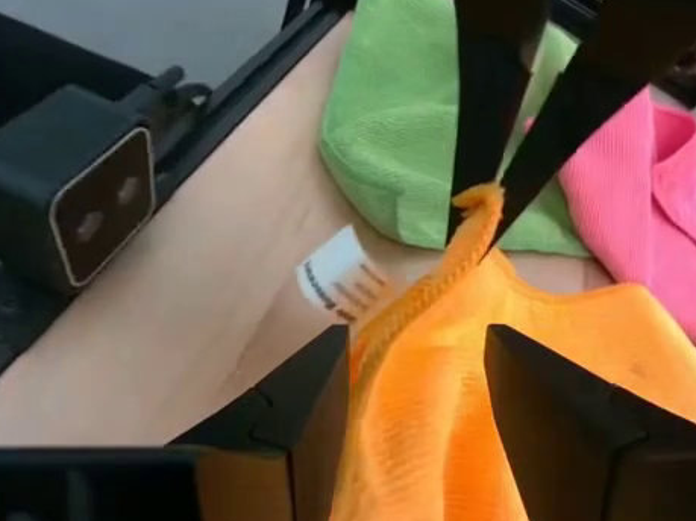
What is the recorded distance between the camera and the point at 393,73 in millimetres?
282

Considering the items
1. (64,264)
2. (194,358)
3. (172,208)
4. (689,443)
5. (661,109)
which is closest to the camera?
(689,443)

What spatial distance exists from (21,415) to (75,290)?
0.039 m

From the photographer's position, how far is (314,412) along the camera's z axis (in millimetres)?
69

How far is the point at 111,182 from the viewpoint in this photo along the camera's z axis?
15.0cm

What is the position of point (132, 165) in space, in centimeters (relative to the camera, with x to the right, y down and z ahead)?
(-6.7, -2.9, 15.7)

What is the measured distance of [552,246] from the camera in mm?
261

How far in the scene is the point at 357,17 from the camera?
30.0cm

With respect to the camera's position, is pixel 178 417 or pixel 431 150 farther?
pixel 431 150

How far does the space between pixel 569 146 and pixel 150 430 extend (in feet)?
0.475

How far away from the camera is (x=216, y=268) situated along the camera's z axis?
19.4 centimetres

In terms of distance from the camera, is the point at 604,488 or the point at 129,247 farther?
the point at 129,247

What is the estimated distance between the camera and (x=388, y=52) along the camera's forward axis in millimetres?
289

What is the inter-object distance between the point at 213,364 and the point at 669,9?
16.0cm

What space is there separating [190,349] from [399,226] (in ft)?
0.345

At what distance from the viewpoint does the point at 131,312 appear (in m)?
0.174

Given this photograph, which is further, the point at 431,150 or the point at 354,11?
the point at 354,11

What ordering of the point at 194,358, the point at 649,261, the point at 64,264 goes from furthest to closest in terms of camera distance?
the point at 649,261
the point at 194,358
the point at 64,264

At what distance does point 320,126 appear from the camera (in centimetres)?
25.4

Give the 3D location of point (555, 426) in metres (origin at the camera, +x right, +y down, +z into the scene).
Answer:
(0.031, 0.025, 0.072)

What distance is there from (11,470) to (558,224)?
27.1 centimetres

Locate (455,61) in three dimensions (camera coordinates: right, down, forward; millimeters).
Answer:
(69, -127, 309)
